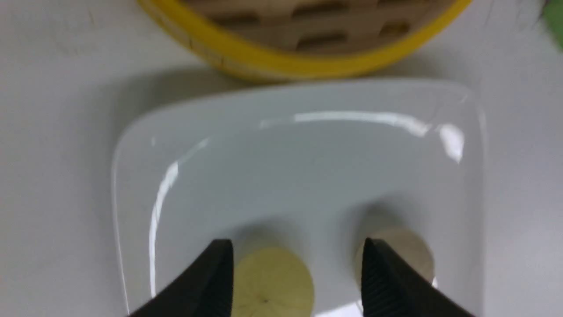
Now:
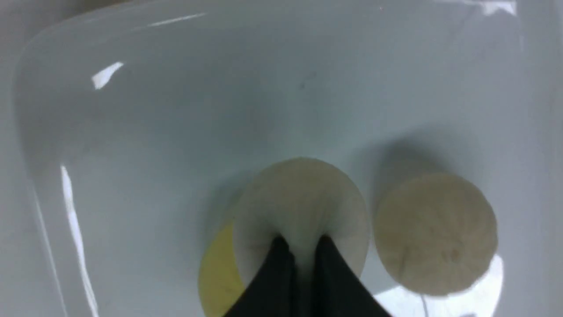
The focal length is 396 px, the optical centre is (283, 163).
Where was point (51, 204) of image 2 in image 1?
[108, 230]
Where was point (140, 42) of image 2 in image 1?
[199, 111]
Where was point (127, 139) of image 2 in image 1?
[178, 182]
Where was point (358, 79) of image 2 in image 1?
[353, 147]
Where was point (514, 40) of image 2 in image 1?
[460, 127]
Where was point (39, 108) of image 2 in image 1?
[107, 153]
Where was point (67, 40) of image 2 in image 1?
[137, 102]
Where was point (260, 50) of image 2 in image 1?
[285, 122]
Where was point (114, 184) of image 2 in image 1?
[164, 216]
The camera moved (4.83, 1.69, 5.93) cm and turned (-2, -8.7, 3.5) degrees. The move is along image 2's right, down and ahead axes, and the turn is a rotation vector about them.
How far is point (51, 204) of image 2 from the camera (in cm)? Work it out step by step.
In image 1: (108, 230)
Lens distortion: small
Corrected for the turn = (108, 230) rotated by (2, 8.7, -3.5) degrees = (180, 221)
Shift in x = 180 - 51 = 129 px
Pixels from centre = 180 - 283 = -103 px
Depth = (focal length * move right - pixels from centre * move ahead) / shift = (396 * 4.83 - (-103) * 5.93) / 129 = (1912.68 - (-610.79)) / 129 = 2523.47 / 129 = 19.6 cm
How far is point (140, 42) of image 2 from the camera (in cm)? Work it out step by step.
In image 1: (199, 111)
Lens distortion: small
Corrected for the turn = (199, 111) rotated by (2, 8.7, -3.5) degrees = (257, 101)
Shift in x = 257 - 140 = 117 px
Pixels from centre = 257 - 283 = -26 px
Depth = (focal length * move right - pixels from centre * move ahead) / shift = (396 * 4.83 - (-26) * 5.93) / 117 = (1912.68 - (-154.18)) / 117 = 2066.86 / 117 = 17.7 cm
